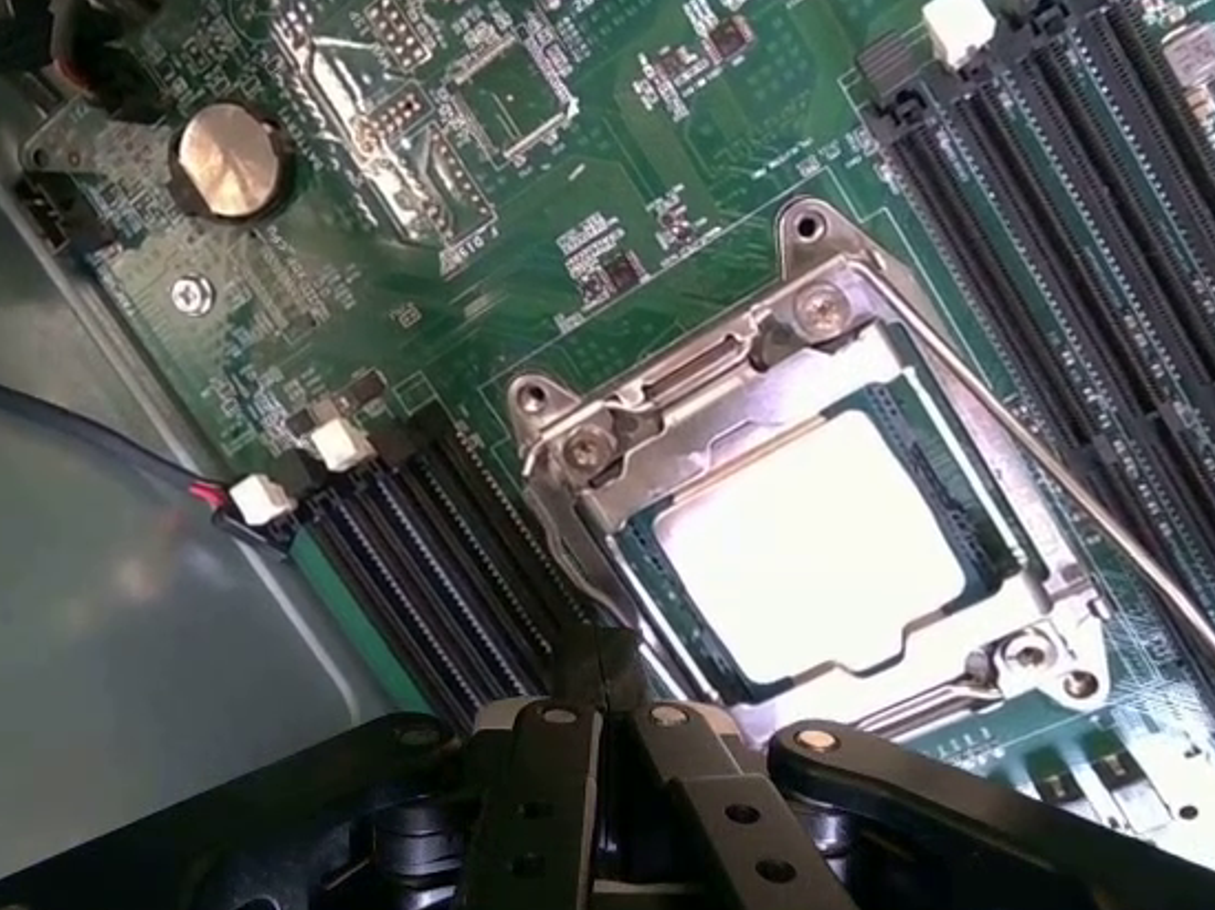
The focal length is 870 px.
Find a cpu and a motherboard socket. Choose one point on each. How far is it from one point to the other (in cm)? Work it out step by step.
Cpu: pixel (827, 548), depth ≈ 15.0 cm
Motherboard socket: pixel (816, 491), depth ≈ 14.8 cm
Gap in the image plane ≈ 1.0 cm
Depth gap = 15.0 - 14.8 = 0.2 cm
Straight-line distance = √(gap in the image plane² + depth gap²) = √(1.0² + 0.2²) = 1.0 cm
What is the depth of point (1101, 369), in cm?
13.7
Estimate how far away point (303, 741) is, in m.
0.16
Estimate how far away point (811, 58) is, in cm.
13.8
